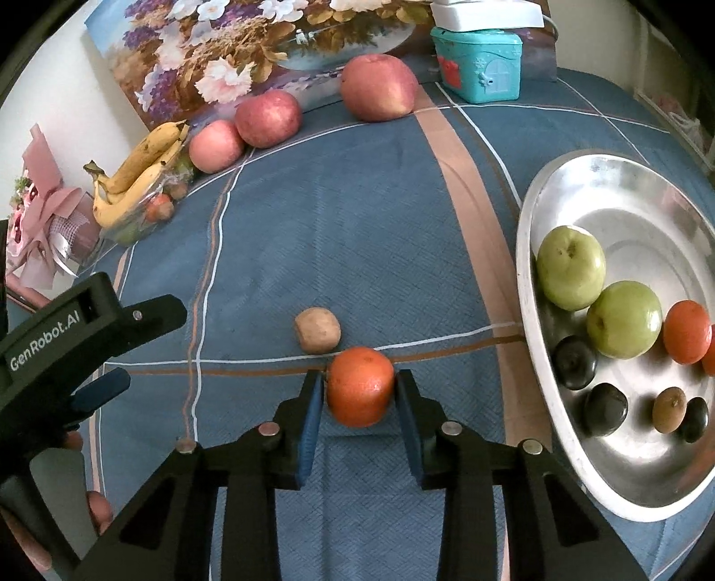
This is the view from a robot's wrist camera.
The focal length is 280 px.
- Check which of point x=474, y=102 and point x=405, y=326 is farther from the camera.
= point x=474, y=102
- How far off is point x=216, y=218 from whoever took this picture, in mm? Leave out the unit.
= 236
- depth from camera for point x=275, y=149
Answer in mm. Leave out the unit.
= 257
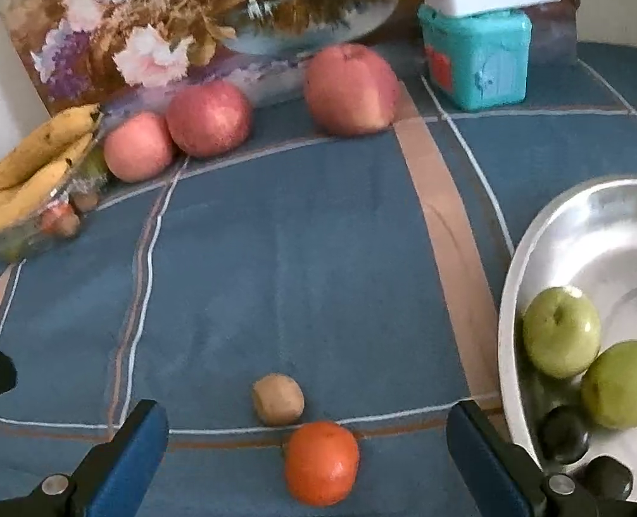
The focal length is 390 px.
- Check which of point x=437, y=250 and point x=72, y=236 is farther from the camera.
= point x=72, y=236
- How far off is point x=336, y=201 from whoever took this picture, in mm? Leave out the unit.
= 258
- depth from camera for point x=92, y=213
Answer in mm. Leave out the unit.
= 346
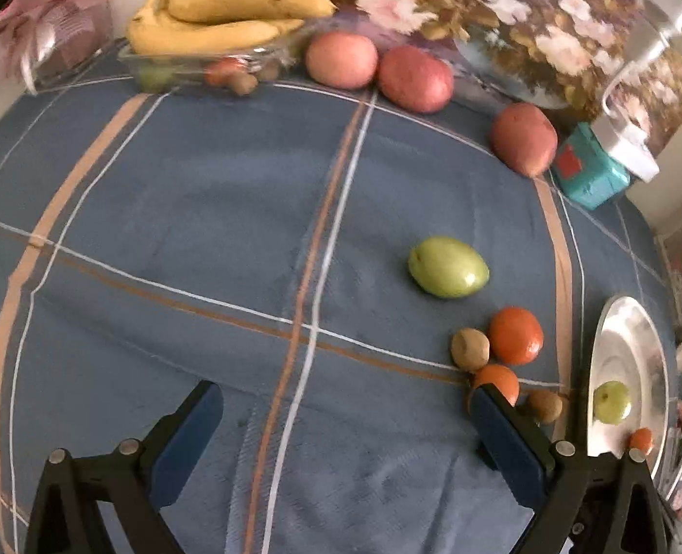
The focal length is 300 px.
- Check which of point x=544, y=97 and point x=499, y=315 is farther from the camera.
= point x=544, y=97
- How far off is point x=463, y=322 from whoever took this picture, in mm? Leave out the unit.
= 185
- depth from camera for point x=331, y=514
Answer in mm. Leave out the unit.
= 124
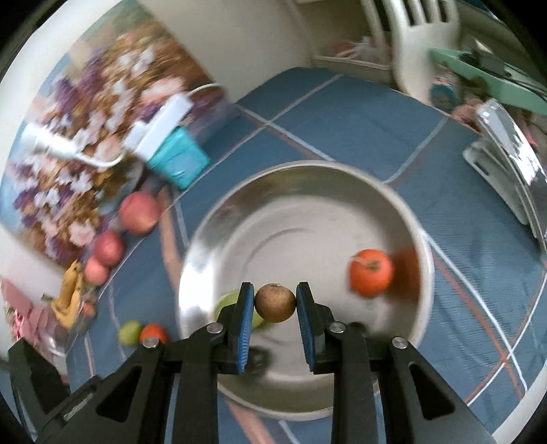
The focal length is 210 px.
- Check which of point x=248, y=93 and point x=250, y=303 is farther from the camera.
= point x=248, y=93
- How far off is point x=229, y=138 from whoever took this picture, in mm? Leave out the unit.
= 345
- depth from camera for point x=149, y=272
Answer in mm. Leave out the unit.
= 286
